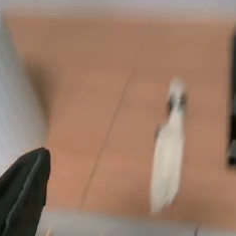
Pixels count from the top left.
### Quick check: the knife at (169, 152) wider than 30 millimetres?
Yes.

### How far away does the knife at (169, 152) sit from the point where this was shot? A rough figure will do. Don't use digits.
Four hundred eighty-eight millimetres.

